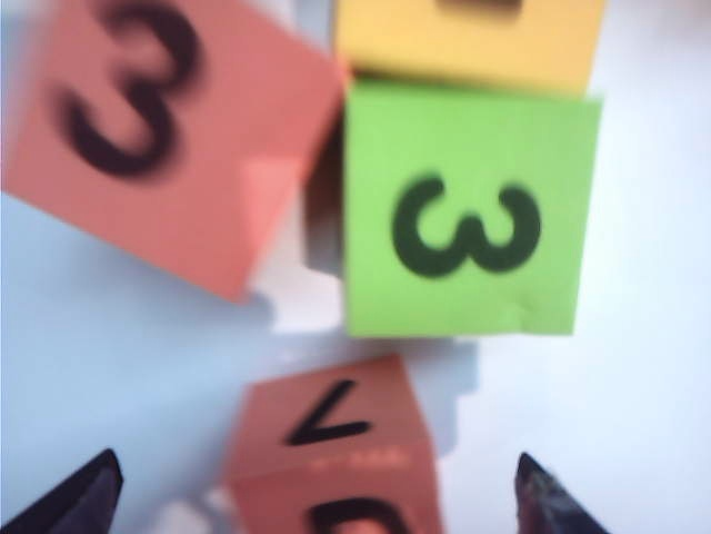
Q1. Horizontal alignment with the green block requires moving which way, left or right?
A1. right

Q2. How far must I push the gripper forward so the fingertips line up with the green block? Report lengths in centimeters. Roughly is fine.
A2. 3

